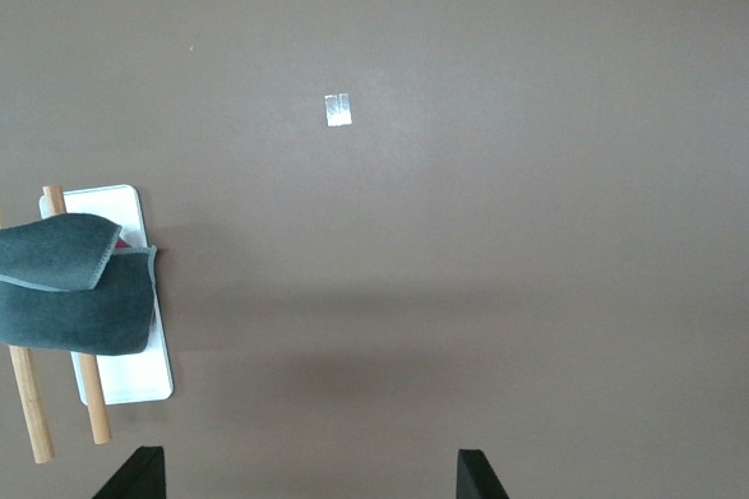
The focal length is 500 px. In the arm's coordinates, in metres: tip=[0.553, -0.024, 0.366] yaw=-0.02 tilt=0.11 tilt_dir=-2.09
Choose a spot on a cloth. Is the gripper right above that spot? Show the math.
Cloth: pixel (54, 297)
Where the gripper would land: (353, 264)
Gap right in the image ≈ -0.255 m
Gap up in the image ≈ -0.004 m
Image right, in the arm's axes = (cos(yaw), sin(yaw)) = (cos(-0.02), sin(-0.02)) = (1.000, -0.020)
Image up, in the arm's axes = (-sin(yaw), cos(yaw)) = (0.020, 1.000)
Move = gap right × image right + gap up × image up = -0.255 × (1.000, -0.020) + (-0.004) × (0.020, 1.000) = (-0.255, 0.001) m
Target = tip + move = (0.553, -0.024) + (-0.255, 0.001) = (0.298, -0.023) m
Length of the move = √((-0.255)² + 0.001²) = 0.255 m
Lined up (within 0.02 m)? 0.255 ≥ 0.02, so no
